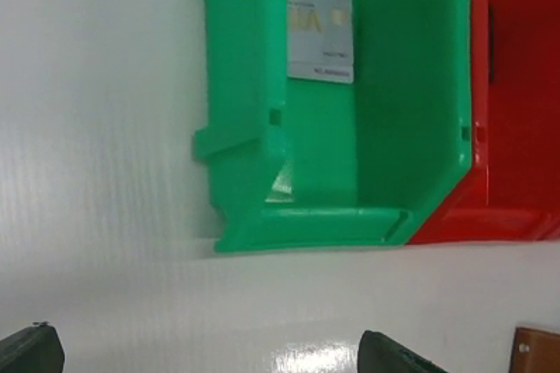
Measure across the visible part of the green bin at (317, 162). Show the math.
True size: about 12.9 cm
Edge pixels: (208, 93), (470, 90)
Apparent size = sqrt((470 - 208)^2 + (93 - 90)^2) = 262 px
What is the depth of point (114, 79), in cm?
26.9
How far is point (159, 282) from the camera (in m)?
0.284
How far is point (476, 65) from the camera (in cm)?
27.2
